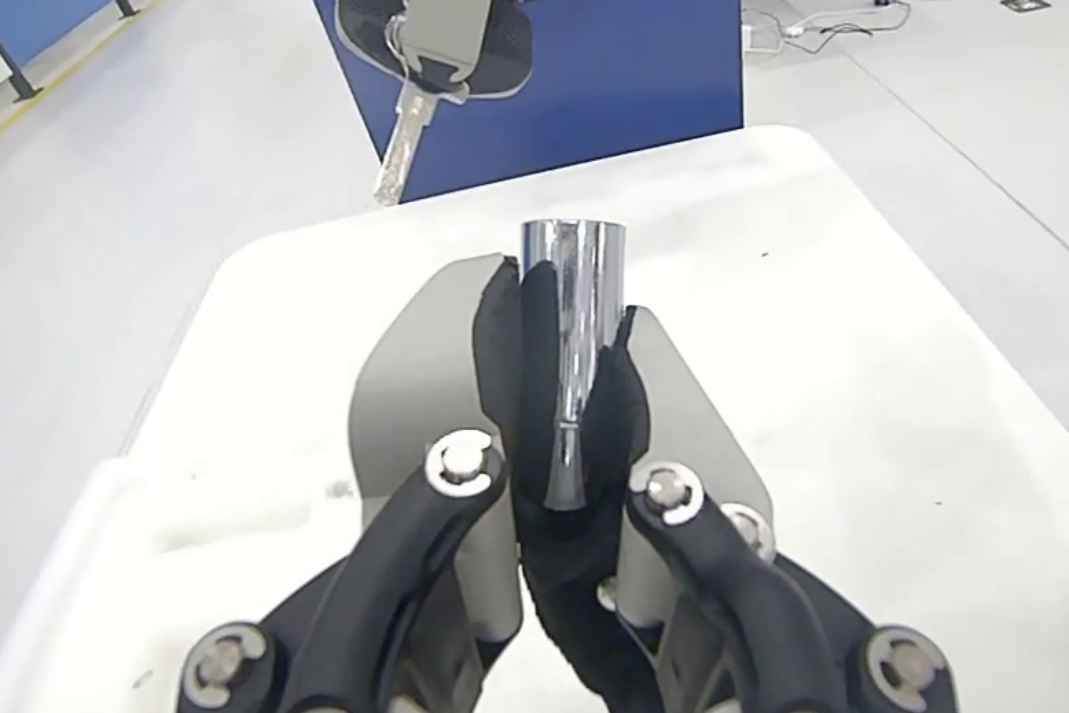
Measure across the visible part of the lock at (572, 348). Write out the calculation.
Physical span ≈ 5.1 cm
Edge pixels: (572, 220), (572, 510)
Span in pixels = 510 − 220 = 290 px
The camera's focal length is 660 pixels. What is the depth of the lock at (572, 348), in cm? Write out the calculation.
Distance = focal length × physical span / span in pixels = 660 × 5.1 / 290 = 11.6 cm
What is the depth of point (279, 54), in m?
3.20
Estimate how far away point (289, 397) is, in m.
0.49
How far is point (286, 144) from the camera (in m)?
2.38
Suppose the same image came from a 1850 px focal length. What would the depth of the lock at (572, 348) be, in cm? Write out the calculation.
Distance = focal length × physical span / span in pixels = 1850 × 5.1 / 290 = 32.5 cm
